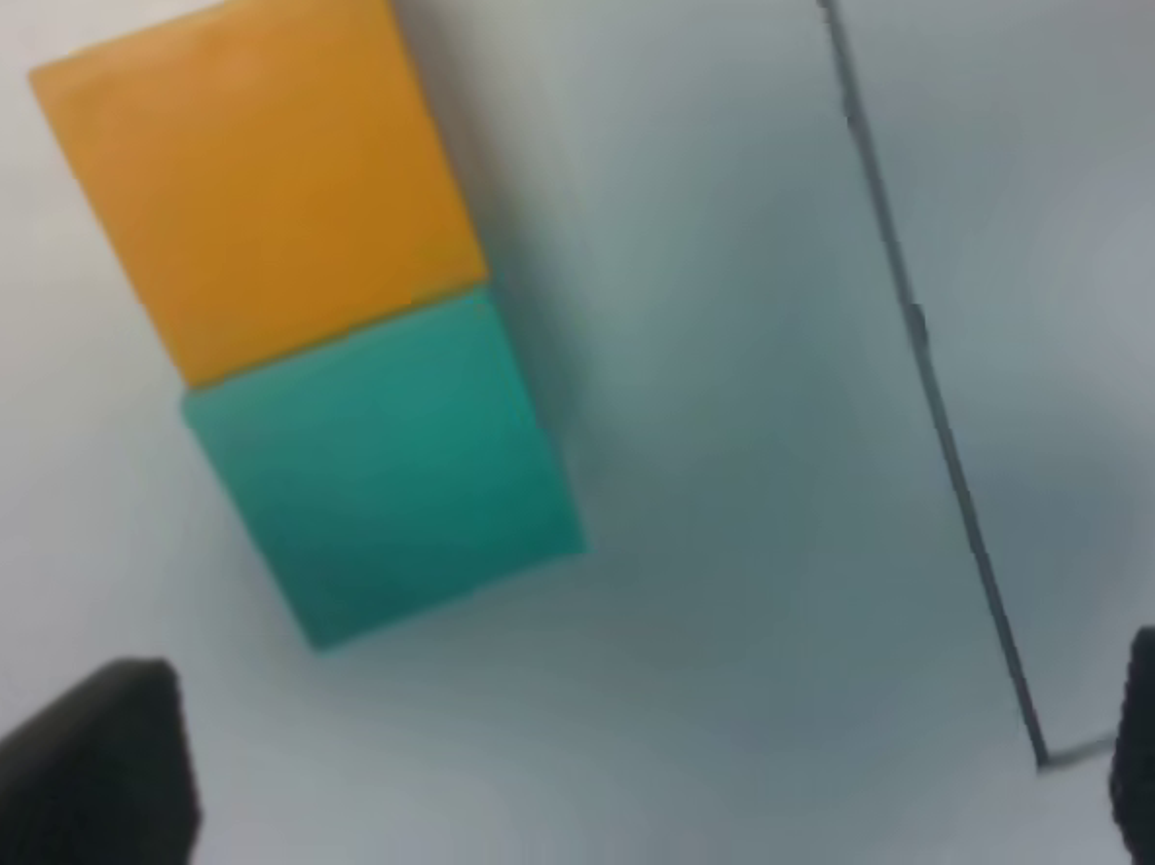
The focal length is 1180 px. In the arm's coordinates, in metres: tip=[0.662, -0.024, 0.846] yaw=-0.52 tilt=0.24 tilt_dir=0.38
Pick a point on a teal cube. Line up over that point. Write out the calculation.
Teal cube: at (384, 460)
Where the gripper would land: (553, 532)
Gap right in the image: about -0.024 m
Gap up in the image: about 0.013 m
Image right, in the arm's axes = (cos(yaw), sin(yaw)) = (cos(-0.52), sin(-0.52)) = (0.868, -0.497)
Image up, in the arm's axes = (-sin(yaw), cos(yaw)) = (0.497, 0.868)
Move = gap right * image right + gap up * image up = -0.024 * (0.868, -0.497) + 0.013 * (0.497, 0.868) = (-0.014, 0.023) m
New position = tip + move = (0.662, -0.024) + (-0.014, 0.023) = (0.648, -0.001) m
Length of the move = sqrt((-0.014)^2 + 0.023^2) = 0.027 m
Lined up before the move (within 0.02 m)? 0.027 >= 0.02, so no
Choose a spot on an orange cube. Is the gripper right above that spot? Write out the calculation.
Orange cube: at (254, 149)
Where the gripper would land: (553, 532)
Gap right in the image: about -0.038 m
Gap up in the image: about 0.053 m
Image right, in the arm's axes = (cos(yaw), sin(yaw)) = (cos(-0.52), sin(-0.52)) = (0.868, -0.497)
Image up, in the arm's axes = (-sin(yaw), cos(yaw)) = (0.497, 0.868)
Move = gap right * image right + gap up * image up = -0.038 * (0.868, -0.497) + 0.053 * (0.497, 0.868) = (-0.007, 0.065) m
New position = tip + move = (0.662, -0.024) + (-0.007, 0.065) = (0.655, 0.041) m
Length of the move = sqrt((-0.007)^2 + 0.065^2) = 0.065 m
Lined up (within 0.02 m)? 0.065 >= 0.02, so no
